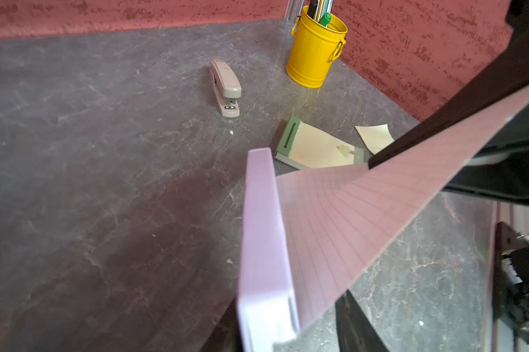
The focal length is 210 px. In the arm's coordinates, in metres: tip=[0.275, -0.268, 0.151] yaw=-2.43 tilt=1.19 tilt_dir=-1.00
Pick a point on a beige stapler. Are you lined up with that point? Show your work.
Beige stapler: at (224, 82)
Going straight down, the gripper lands at: (244, 331)
Offset right in the image ≈ -0.078 m
Offset up in the image ≈ 0.284 m
Image right, in the arm's axes = (cos(yaw), sin(yaw)) = (cos(-2.43), sin(-2.43)) = (-0.757, -0.653)
Image up, in the arm's axes = (-sin(yaw), cos(yaw)) = (0.653, -0.757)
Move = offset right × image right + offset up × image up = -0.078 × (-0.757, -0.653) + 0.284 × (0.653, -0.757) = (0.244, -0.164) m
Target = tip + move = (0.275, -0.268) + (0.244, -0.164) = (0.519, -0.432) m
Length of the move = √(0.244² + (-0.164)²) = 0.294 m
Lined up (within 0.02 m)? 0.294 ≥ 0.02, so no
